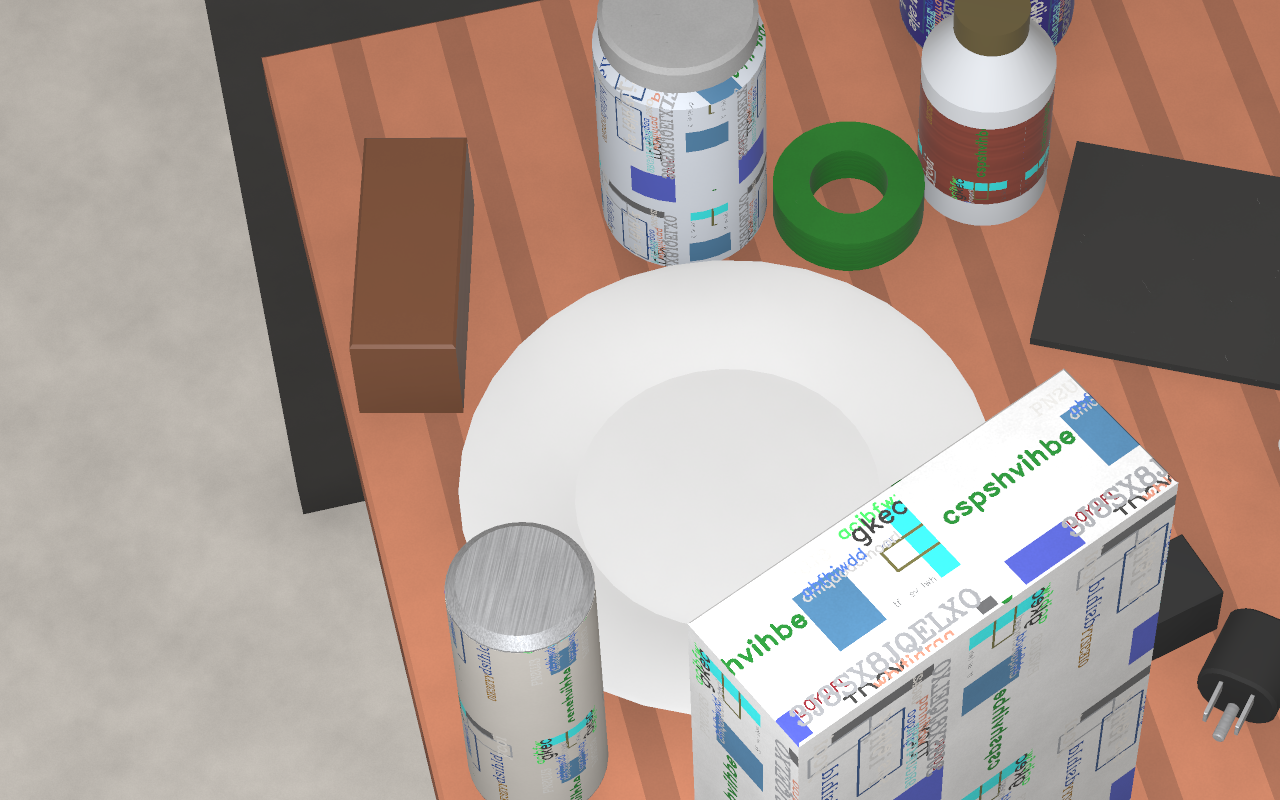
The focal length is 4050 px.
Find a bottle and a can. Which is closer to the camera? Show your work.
Bottle: at (986, 111), depth ≈ 160.0 cm
Can: at (528, 664), depth ≈ 141.7 cm
Depths: 141.7 < 160.0
Closer to the camera: can
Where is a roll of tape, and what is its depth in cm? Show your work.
Position in the image: (844, 231)
Edge pixels: (773, 196), (923, 196)
Span in pixels = 923 − 773 = 150 px
True span ≈ 6.1 cm
Depth = focal length × true span / span in pixels = 4050 × 6.1 / 150 = 164.7 cm
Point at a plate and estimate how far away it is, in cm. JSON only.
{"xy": [703, 439], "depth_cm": 160.5}
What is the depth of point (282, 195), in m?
2.275
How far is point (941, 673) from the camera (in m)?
1.300
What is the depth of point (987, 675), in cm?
132.6
